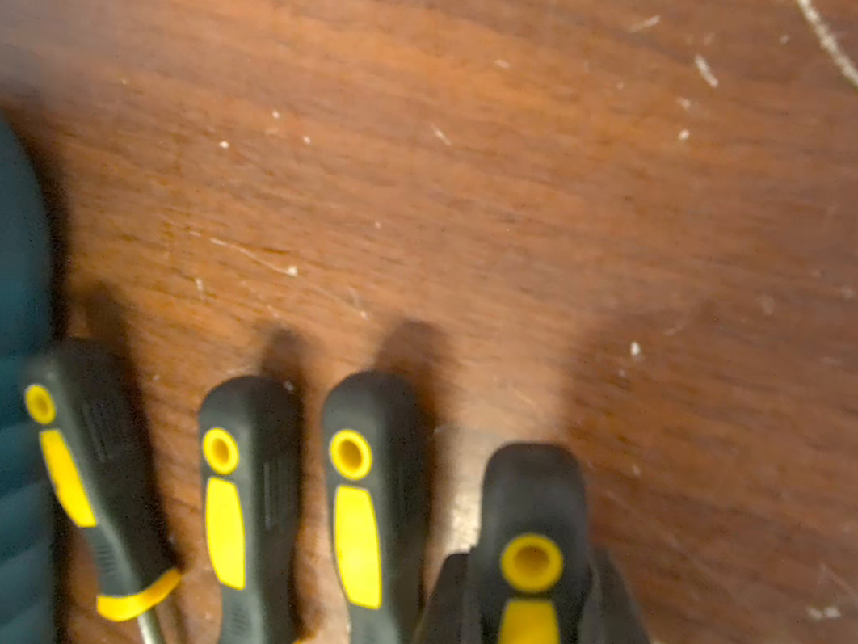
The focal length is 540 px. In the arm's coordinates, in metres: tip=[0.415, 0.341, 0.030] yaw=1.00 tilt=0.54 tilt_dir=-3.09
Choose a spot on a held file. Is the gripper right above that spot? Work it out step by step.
Held file: pixel (531, 507)
Where the gripper would land: (528, 590)
Error right in the image: about 0.007 m
Error up in the image: about 0.025 m
Image right, in the arm's axes = (cos(yaw), sin(yaw)) = (cos(1.00), sin(1.00)) = (0.540, 0.841)
Image up, in the arm's axes = (-sin(yaw), cos(yaw)) = (-0.841, 0.540)
Move = error right * image right + error up * image up = 0.007 * (0.540, 0.841) + 0.025 * (-0.841, 0.540) = (-0.017, 0.019) m
New position = tip + move = (0.415, 0.341) + (-0.017, 0.019) = (0.398, 0.360) m
Distance to move = sqrt((-0.017)^2 + 0.019^2) = 0.025 m
Lined up (within 0.02 m)? 0.025 >= 0.02, so no
